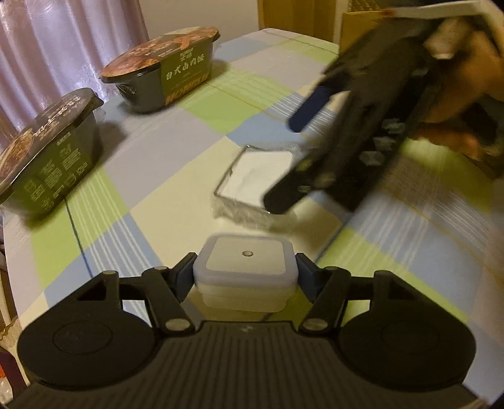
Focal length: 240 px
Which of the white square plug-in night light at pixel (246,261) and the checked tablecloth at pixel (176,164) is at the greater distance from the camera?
It would be the checked tablecloth.
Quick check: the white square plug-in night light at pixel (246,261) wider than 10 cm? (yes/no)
no
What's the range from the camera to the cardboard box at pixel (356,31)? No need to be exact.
Maybe 10 in.
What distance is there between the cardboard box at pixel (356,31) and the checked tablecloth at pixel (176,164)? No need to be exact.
That's roughly 13 in.
